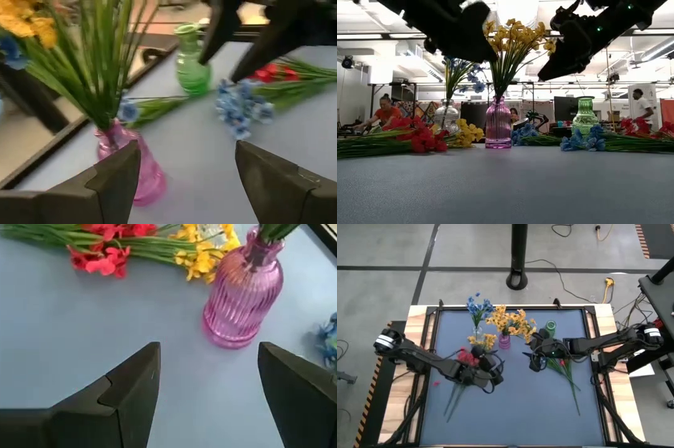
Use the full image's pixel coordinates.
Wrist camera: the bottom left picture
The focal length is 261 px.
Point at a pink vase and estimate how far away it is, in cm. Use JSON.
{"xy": [243, 297], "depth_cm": 21.6}
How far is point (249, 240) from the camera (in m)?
0.19
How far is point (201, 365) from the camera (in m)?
0.27
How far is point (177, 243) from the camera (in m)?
0.32
